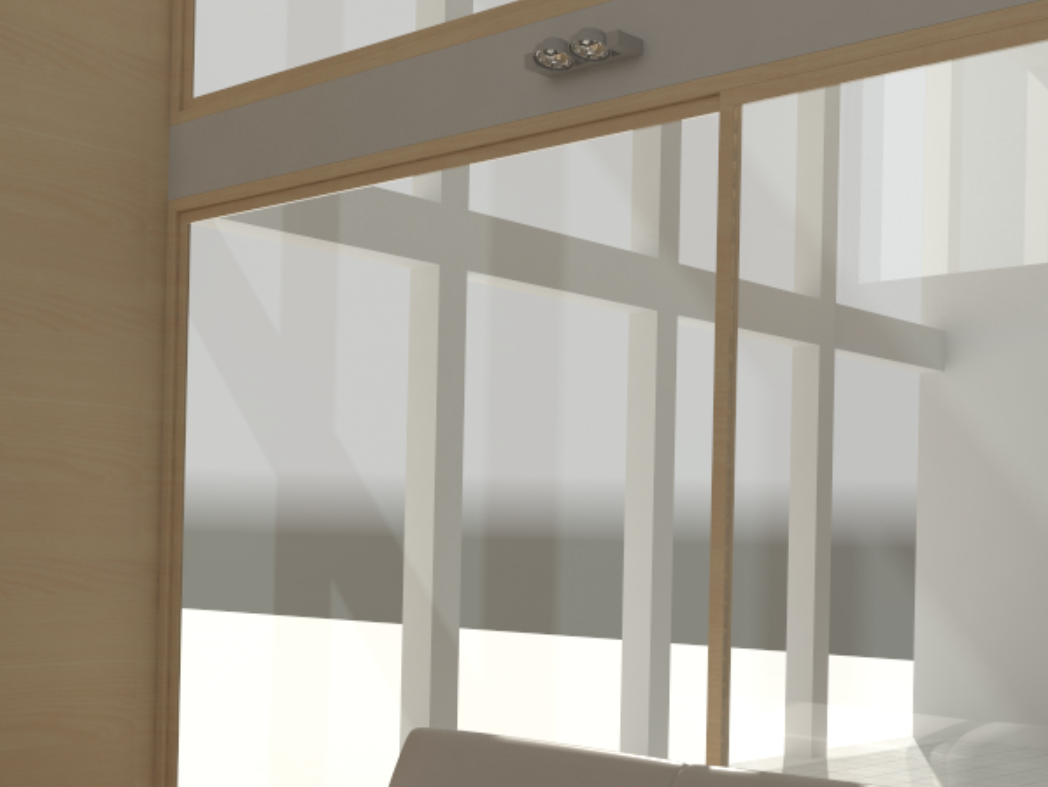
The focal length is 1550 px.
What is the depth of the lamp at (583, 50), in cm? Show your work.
Opposite edges: (525, 64), (640, 39)
Actual size ≈ 35.7 cm
Apparent size = √((640 - 525)² + (64 - 39)²) = 118 px
Distance = focal length × actual size / apparent size = 1550 × 35.7 / 118 = 468.9 cm
